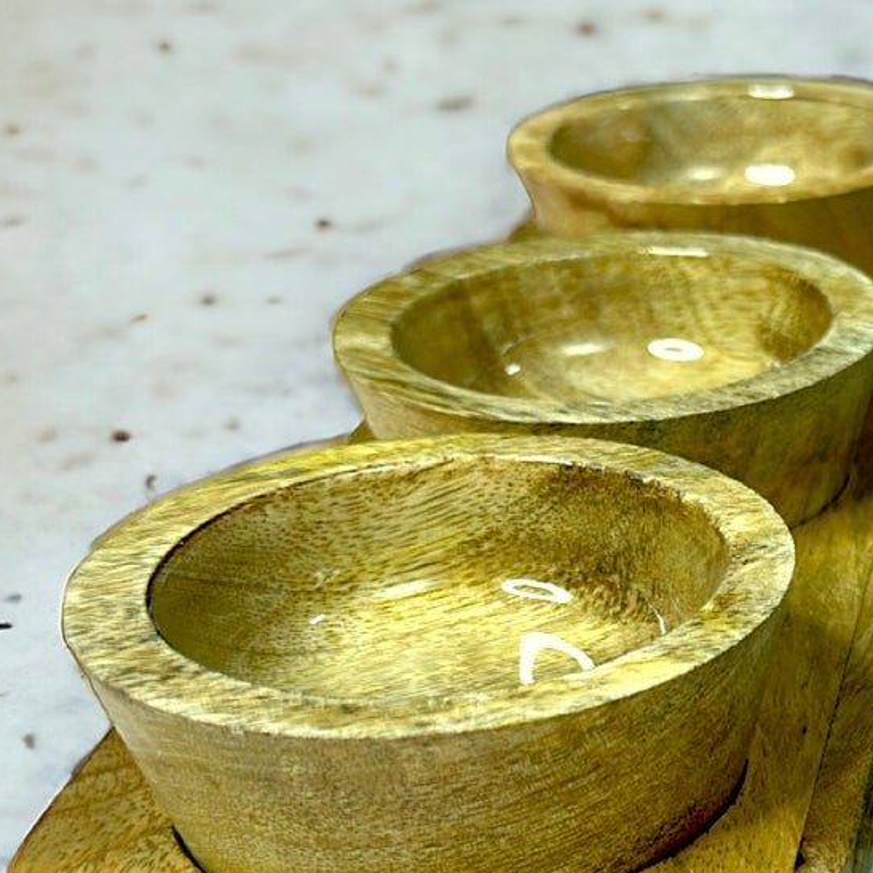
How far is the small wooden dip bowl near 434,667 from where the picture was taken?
53.1 cm.
